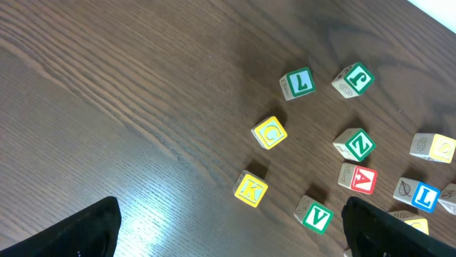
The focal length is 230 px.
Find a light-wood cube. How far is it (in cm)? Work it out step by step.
Pixel: (432, 146)
Edge pixels: (429, 160), (436, 134)
Size in the image = sqrt((436 - 429)^2 + (160 - 134)^2) = 27 px
Physical size ≈ 3.4 cm
Distance from the camera = focal length * physical size / size in the image = 230 * 3.4 / 27 = 29.0 cm
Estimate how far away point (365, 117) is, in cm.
31.2
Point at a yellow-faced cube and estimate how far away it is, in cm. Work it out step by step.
Pixel: (268, 131)
Edge pixels: (261, 121), (277, 144)
Size in the image = sqrt((277 - 261)^2 + (144 - 121)^2) = 28 px
Physical size ≈ 3.2 cm
Distance from the camera = focal length * physical size / size in the image = 230 * 3.2 / 28 = 26.3 cm
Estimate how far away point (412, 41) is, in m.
0.318
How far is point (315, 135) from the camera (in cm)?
30.7
